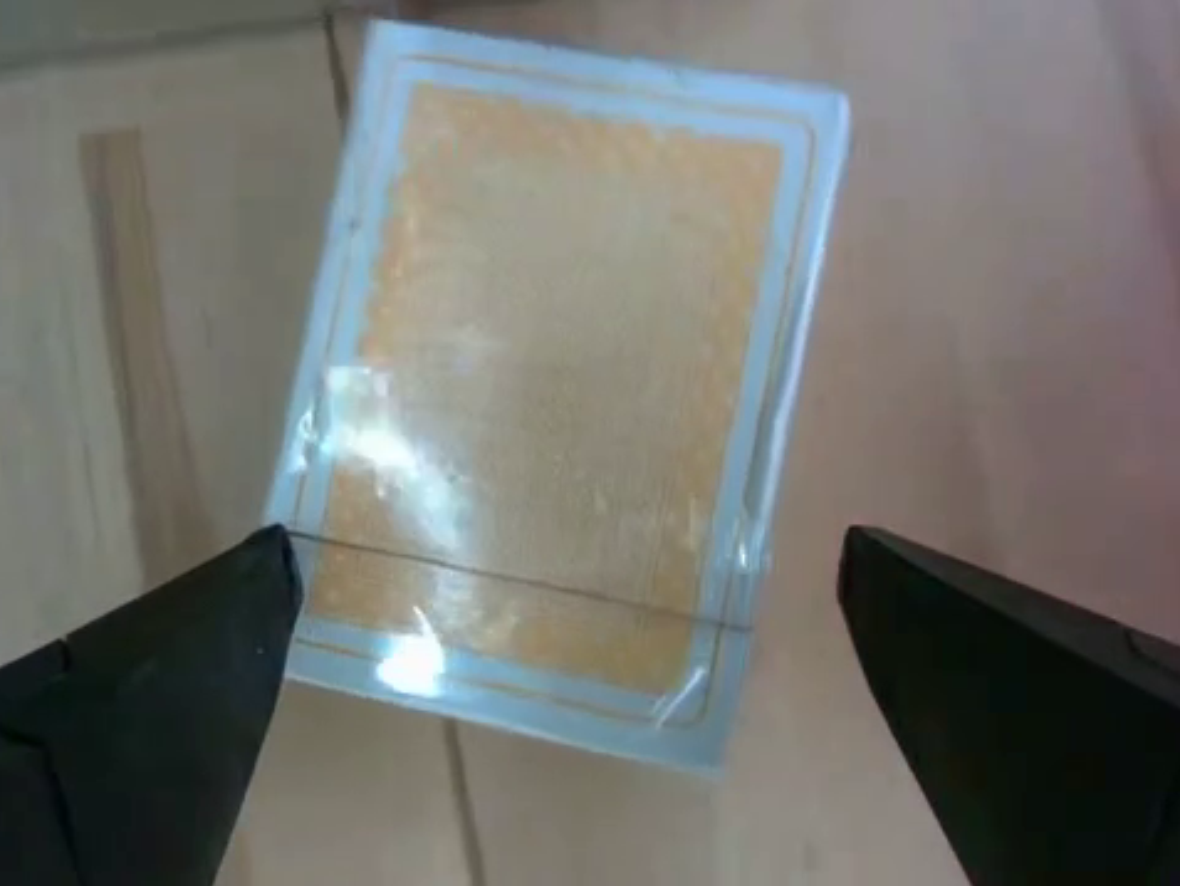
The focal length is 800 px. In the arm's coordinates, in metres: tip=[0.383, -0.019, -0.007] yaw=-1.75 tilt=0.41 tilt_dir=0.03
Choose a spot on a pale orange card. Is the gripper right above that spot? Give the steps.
Pale orange card: pixel (550, 384)
Where the gripper would land: (585, 574)
Error right in the picture ≈ -0.005 m
Error up in the picture ≈ 0.026 m
Picture right, in the arm's axes = (cos(yaw), sin(yaw)) = (cos(-1.75), sin(-1.75)) = (-0.178, -0.984)
Picture up, in the arm's axes = (-sin(yaw), cos(yaw)) = (0.984, -0.178)
Move = error right · picture right + error up · picture up = -0.005 · (-0.178, -0.984) + 0.026 · (0.984, -0.178) = (0.026, 0.000) m
Target = tip + move = (0.383, -0.019) + (0.026, 0.000) = (0.409, -0.019) m
Length of the move = √(0.026² + 0.000²) = 0.026 m
Lined up (within 0.02 m)? 0.026 ≥ 0.02, so no
